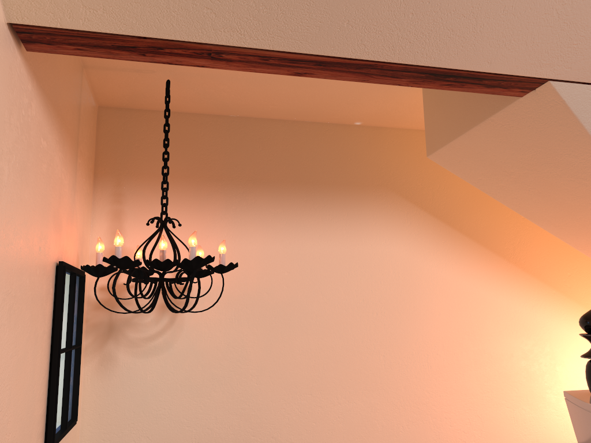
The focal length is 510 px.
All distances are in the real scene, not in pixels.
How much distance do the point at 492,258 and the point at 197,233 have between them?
1.67 metres

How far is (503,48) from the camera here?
1471 mm

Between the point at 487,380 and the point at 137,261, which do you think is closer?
the point at 137,261

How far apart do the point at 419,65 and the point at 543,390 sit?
2.20m

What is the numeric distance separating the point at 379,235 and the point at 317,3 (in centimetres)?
165

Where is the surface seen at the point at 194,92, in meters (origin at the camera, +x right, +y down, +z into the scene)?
(-0.49, -0.72, 2.46)

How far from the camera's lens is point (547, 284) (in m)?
2.99

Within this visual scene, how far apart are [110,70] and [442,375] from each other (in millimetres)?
2241

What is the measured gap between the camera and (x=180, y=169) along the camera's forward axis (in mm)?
2624

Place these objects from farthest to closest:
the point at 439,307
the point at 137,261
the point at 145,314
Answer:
the point at 439,307
the point at 145,314
the point at 137,261

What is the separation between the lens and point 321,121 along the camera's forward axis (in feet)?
9.37

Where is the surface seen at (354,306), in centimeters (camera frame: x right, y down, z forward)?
(31, 34, 271)

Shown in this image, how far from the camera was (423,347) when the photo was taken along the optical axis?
9.06ft

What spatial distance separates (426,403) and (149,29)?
7.44 ft

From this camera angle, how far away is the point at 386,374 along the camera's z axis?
8.85 feet

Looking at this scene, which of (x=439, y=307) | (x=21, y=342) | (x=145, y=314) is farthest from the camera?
(x=439, y=307)

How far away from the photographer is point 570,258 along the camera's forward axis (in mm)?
3054

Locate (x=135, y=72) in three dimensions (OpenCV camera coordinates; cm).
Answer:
(-71, -75, 226)

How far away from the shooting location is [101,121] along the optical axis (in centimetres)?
258

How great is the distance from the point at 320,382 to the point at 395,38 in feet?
5.78

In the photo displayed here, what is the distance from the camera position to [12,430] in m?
1.37

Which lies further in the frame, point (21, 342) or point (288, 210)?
point (288, 210)

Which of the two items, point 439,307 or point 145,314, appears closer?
point 145,314
